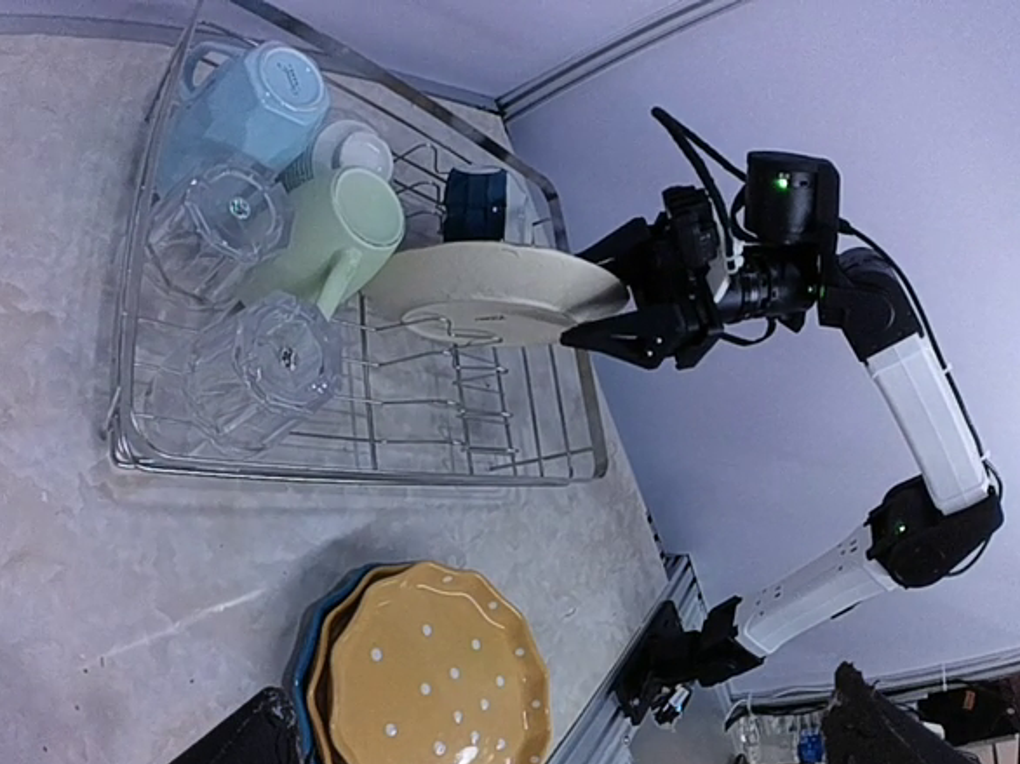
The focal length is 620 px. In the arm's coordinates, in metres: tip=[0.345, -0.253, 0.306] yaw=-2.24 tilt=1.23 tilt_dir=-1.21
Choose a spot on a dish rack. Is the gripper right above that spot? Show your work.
Dish rack: pixel (423, 413)
Going straight down, the gripper lands at: (99, 673)
Gap right in the picture ~ 0.224 m
Gap up in the picture ~ 0.251 m
Picture right, in the arm's axes = (cos(yaw), sin(yaw)) = (cos(-2.24), sin(-2.24)) = (-0.620, -0.784)
Picture up, in the arm's axes = (-sin(yaw), cos(yaw)) = (0.784, -0.620)
Move = gap right * picture right + gap up * picture up = 0.224 * (-0.620, -0.784) + 0.251 * (0.784, -0.620) = (0.058, -0.331) m
Goal = tip + move = (0.345, -0.253) + (0.058, -0.331) = (0.403, -0.584) m
Distance to move = sqrt(0.058**2 + (-0.331)**2) = 0.336 m
Lined up (within 0.02 m)? 0.336 >= 0.02, so no
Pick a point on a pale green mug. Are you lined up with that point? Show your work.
Pale green mug: pixel (347, 230)
Going straight down, the gripper lands at: (99, 673)
Gap right in the picture ~ 0.038 m
Gap up in the picture ~ 0.244 m
Picture right, in the arm's axes = (cos(yaw), sin(yaw)) = (cos(-2.24), sin(-2.24)) = (-0.620, -0.784)
Picture up, in the arm's axes = (-sin(yaw), cos(yaw)) = (0.784, -0.620)
Move = gap right * picture right + gap up * picture up = 0.038 * (-0.620, -0.784) + 0.244 * (0.784, -0.620) = (0.168, -0.181) m
Goal = tip + move = (0.345, -0.253) + (0.168, -0.181) = (0.513, -0.434) m
Distance to move = sqrt(0.168**2 + (-0.181)**2) = 0.247 m
Lined up (within 0.02 m)? 0.247 >= 0.02, so no
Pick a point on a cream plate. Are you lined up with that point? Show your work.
Cream plate: pixel (439, 712)
Going straight down, the gripper lands at: (99, 673)
Gap right in the picture ~ 0.219 m
Gap up in the picture ~ 0.004 m
Picture right, in the arm's axes = (cos(yaw), sin(yaw)) = (cos(-2.24), sin(-2.24)) = (-0.620, -0.784)
Picture up, in the arm's axes = (-sin(yaw), cos(yaw)) = (0.784, -0.620)
Move = gap right * picture right + gap up * picture up = 0.219 * (-0.620, -0.784) + 0.004 * (0.784, -0.620) = (-0.133, -0.174) m
Goal = tip + move = (0.345, -0.253) + (-0.133, -0.174) = (0.212, -0.427) m
Distance to move = sqrt((-0.133)**2 + (-0.174)**2) = 0.219 m
Lined up (within 0.02 m)? 0.219 >= 0.02, so no
